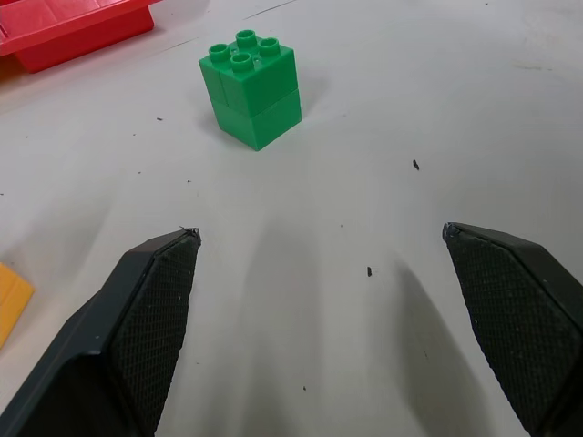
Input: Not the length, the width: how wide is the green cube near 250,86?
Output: Close to 43 mm.
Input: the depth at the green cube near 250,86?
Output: About 149 mm.
